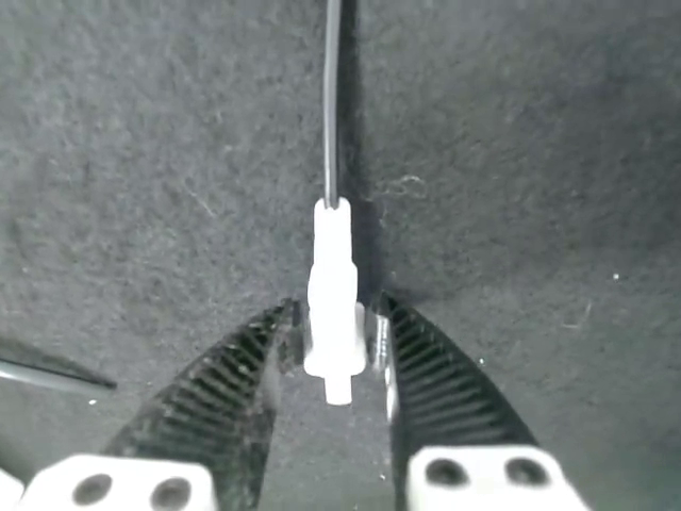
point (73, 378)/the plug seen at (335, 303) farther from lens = Point (73, 378).
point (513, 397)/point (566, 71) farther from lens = Point (513, 397).
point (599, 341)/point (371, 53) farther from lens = Point (599, 341).
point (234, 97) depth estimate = 9.5 cm.
